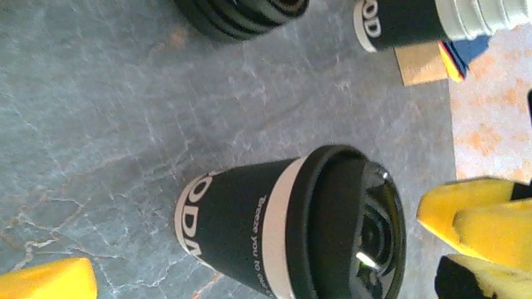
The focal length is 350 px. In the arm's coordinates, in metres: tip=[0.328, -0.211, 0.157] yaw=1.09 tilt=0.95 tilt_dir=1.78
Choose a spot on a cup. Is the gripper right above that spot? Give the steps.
Cup: pixel (305, 228)
Spot straight below the gripper: (81, 227)
Error right in the image: about 0.046 m
Error up in the image: about 0.005 m
Image right, in the arm's axes = (cos(yaw), sin(yaw)) = (cos(1.09), sin(1.09)) = (0.462, 0.887)
Image up, in the arm's axes = (-sin(yaw), cos(yaw)) = (-0.887, 0.462)
Move = error right * image right + error up * image up = 0.046 * (0.462, 0.887) + 0.005 * (-0.887, 0.462) = (0.017, 0.043) m
Target = tip + move = (0.328, -0.211) + (0.017, 0.043) = (0.345, -0.168) m
Distance to move = sqrt(0.017^2 + 0.043^2) = 0.046 m
Lined up (within 0.02 m)? 0.046 >= 0.02, so no
